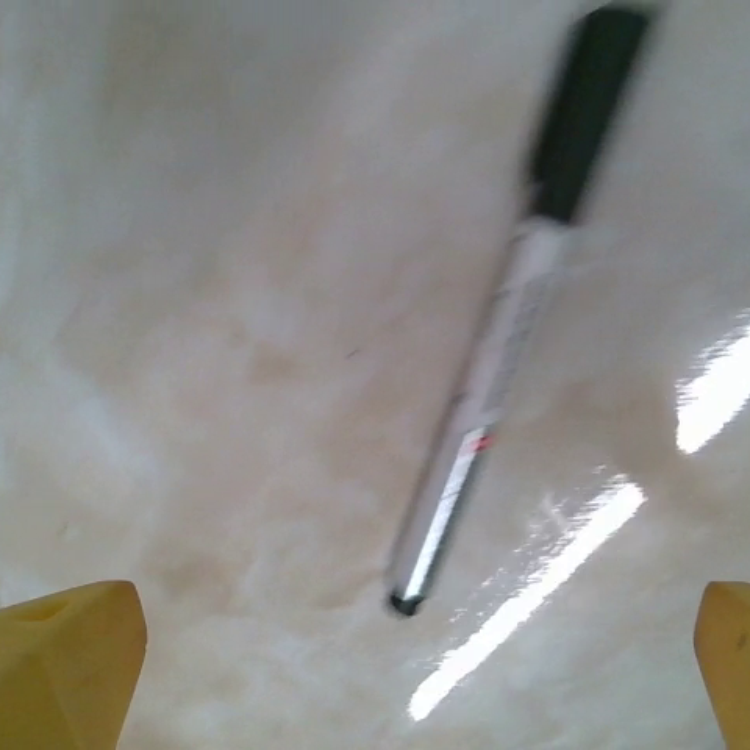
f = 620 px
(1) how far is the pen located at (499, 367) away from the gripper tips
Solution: About 0.06 m from the pen located at (499, 367).
